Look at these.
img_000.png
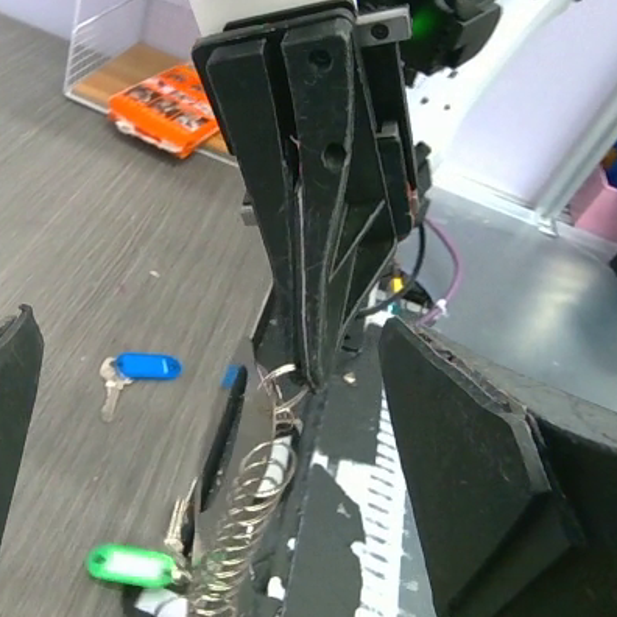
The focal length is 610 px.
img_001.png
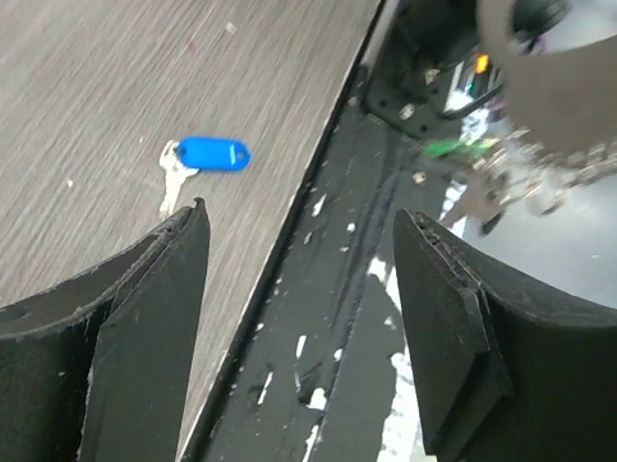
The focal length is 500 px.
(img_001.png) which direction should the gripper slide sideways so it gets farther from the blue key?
right
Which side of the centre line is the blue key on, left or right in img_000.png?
left
